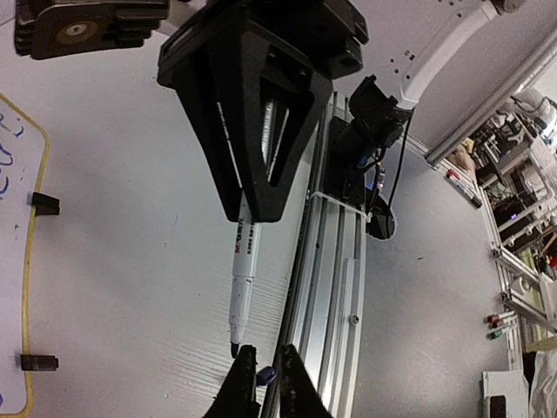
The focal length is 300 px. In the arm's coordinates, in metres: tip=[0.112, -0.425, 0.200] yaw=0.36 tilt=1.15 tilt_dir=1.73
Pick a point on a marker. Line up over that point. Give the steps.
Marker: pixel (248, 234)
Going straight down, the gripper lands at: (186, 379)
Gap right in the image ≈ -0.010 m (measured in the arm's xy plane; from this camera angle, the point appears right of the landing spot)
Gap up in the image ≈ 0.048 m
Image right, in the arm's axes = (cos(yaw), sin(yaw)) = (cos(0.36), sin(0.36)) = (0.936, 0.352)
Image up, in the arm's axes = (-sin(yaw), cos(yaw)) = (-0.352, 0.936)
Move = gap right × image right + gap up × image up = -0.010 × (0.936, 0.352) + 0.048 × (-0.352, 0.936) = (-0.026, 0.041) m
New position = tip + move = (0.112, -0.425) + (-0.026, 0.041) = (0.086, -0.384) m
Length of the move = √((-0.026)² + 0.041²) = 0.049 m
Lined up to begin with (within 0.02 m)? 0.049 ≥ 0.02, so no
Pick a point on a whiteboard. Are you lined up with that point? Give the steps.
Whiteboard: pixel (23, 143)
Going straight down, the gripper lands at: (186, 379)
Gap right in the image ≈ -0.224 m
Gap up in the image ≈ 0.177 m
Image right, in the arm's axes = (cos(yaw), sin(yaw)) = (cos(0.36), sin(0.36)) = (0.936, 0.352)
Image up, in the arm's axes = (-sin(yaw), cos(yaw)) = (-0.352, 0.936)
Move = gap right × image right + gap up × image up = -0.224 × (0.936, 0.352) + 0.177 × (-0.352, 0.936) = (-0.272, 0.087) m
New position = tip + move = (0.112, -0.425) + (-0.272, 0.087) = (-0.160, -0.338) m
Length of the move = √((-0.272)² + 0.087²) = 0.286 m
Lined up (within 0.02 m)? 0.286 ≥ 0.02, so no
